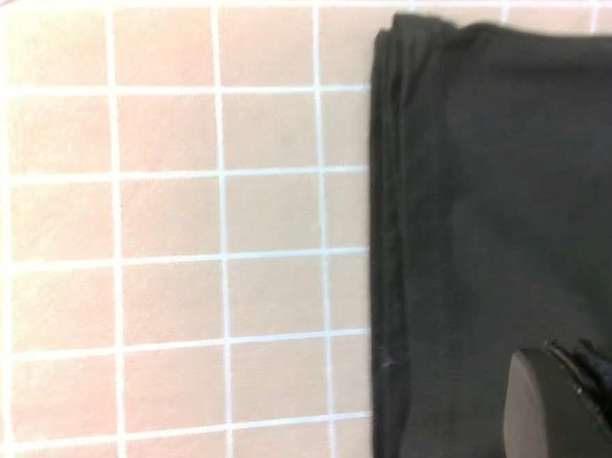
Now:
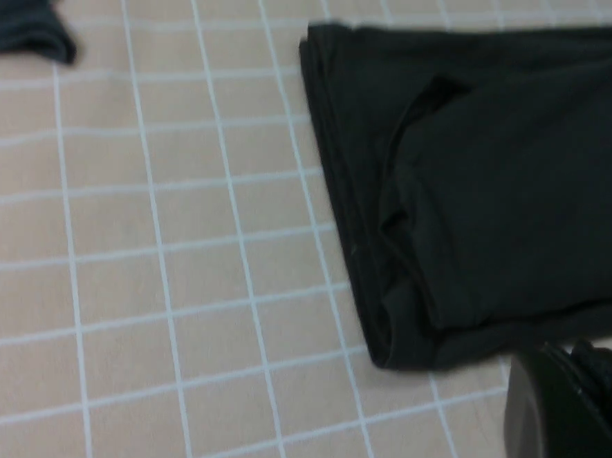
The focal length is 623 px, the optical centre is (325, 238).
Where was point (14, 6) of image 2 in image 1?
out of view
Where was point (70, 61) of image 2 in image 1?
out of view
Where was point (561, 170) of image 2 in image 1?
out of view
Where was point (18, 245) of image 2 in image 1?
[154, 154]
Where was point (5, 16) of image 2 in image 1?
out of view
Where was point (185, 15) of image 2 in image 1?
out of view
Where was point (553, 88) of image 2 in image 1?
out of view
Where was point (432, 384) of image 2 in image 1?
hidden
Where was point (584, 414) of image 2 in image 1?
on the gripper
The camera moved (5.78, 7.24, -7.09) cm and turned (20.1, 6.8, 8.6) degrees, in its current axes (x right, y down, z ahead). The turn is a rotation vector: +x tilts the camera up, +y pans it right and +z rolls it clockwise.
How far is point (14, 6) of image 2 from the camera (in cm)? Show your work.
Match in image 1: out of view, so can't triangulate
Depth ~ 39.4 cm
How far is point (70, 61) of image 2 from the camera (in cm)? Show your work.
Match in image 1: out of view, so can't triangulate
Depth ~ 39.2 cm
